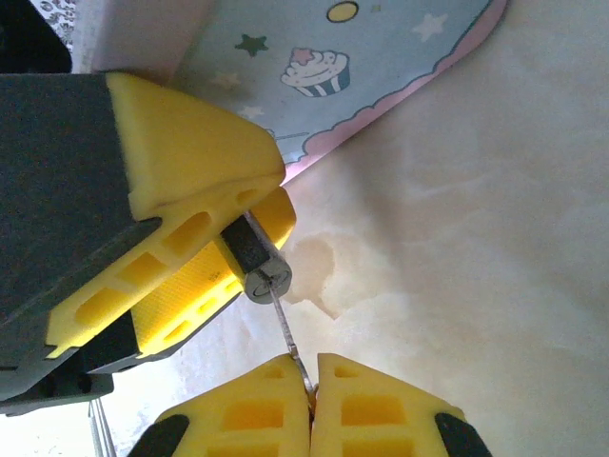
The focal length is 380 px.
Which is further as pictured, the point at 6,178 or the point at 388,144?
the point at 388,144

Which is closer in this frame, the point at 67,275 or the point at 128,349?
the point at 67,275

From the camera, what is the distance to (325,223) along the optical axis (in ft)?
0.441

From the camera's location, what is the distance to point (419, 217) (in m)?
0.101

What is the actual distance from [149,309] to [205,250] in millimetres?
24

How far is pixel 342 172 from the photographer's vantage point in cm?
12.9

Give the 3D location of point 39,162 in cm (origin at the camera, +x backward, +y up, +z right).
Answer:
(-6.9, 1.3, -4.9)

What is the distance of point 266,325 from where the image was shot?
165 mm

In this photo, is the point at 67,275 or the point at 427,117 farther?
the point at 427,117

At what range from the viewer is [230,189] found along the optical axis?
79mm

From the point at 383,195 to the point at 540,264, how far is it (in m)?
0.047

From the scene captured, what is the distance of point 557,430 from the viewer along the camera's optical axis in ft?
0.237

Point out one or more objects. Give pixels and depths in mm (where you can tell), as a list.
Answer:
- thin metal key (283, 327)
- padlock (257, 265): 87 mm

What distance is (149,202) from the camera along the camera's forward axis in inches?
2.61

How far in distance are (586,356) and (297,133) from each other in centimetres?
9.1

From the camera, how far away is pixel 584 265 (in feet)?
0.229

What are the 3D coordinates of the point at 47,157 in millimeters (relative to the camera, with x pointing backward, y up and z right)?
(-69, 14, -48)
